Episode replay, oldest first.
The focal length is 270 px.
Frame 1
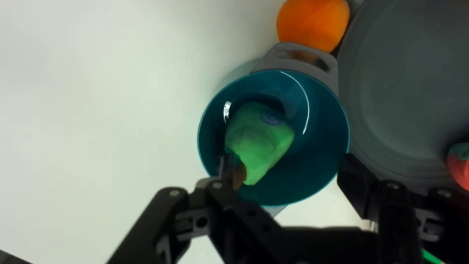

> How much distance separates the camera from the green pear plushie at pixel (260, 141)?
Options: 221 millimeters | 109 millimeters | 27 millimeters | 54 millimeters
221 millimeters
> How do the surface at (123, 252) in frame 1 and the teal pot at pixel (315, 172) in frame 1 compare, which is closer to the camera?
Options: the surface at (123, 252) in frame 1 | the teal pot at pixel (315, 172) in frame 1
the surface at (123, 252) in frame 1
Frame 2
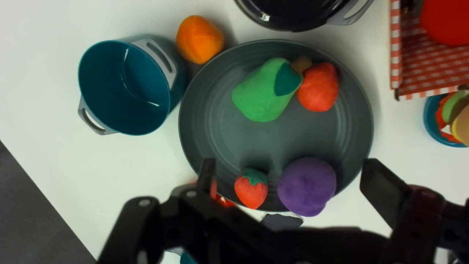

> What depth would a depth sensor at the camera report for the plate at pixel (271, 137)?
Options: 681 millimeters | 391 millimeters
391 millimeters
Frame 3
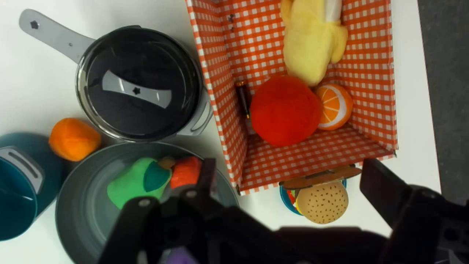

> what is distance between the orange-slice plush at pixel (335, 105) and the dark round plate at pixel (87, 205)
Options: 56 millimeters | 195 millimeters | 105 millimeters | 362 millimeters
362 millimeters
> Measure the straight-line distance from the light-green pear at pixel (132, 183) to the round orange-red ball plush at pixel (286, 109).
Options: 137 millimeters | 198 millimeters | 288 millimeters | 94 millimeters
198 millimeters
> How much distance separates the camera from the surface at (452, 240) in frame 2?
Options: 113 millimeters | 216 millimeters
113 millimeters
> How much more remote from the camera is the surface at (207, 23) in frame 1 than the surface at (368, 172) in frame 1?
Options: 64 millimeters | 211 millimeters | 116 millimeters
116 millimeters
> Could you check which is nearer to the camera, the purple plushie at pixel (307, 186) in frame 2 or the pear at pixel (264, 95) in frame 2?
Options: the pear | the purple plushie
the pear
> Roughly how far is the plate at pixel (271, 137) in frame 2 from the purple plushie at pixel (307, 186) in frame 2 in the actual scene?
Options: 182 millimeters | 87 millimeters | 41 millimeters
87 millimeters
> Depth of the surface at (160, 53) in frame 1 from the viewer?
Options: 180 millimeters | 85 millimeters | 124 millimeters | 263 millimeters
263 millimeters
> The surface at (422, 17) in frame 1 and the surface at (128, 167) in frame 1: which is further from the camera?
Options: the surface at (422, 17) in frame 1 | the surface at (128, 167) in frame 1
the surface at (128, 167) in frame 1
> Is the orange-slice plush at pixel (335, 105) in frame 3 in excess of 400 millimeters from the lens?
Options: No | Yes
No
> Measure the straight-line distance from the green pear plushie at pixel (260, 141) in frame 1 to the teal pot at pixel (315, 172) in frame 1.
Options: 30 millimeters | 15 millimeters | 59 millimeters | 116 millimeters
59 millimeters
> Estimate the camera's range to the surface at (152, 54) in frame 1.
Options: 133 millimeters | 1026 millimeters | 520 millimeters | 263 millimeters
263 millimeters
